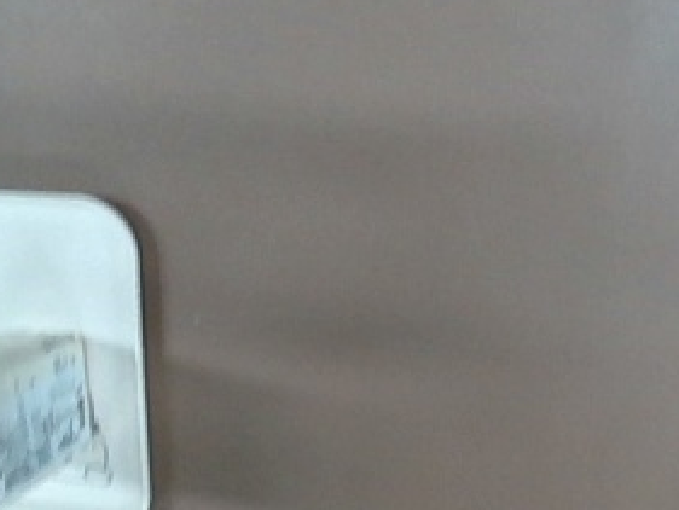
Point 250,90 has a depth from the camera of 20.7 inches.
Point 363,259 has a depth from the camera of 20.7 inches.
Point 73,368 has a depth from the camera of 22.2 inches.
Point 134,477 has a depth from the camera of 23.0 inches.
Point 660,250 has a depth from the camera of 19.0 inches.
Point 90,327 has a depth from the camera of 22.5 inches.
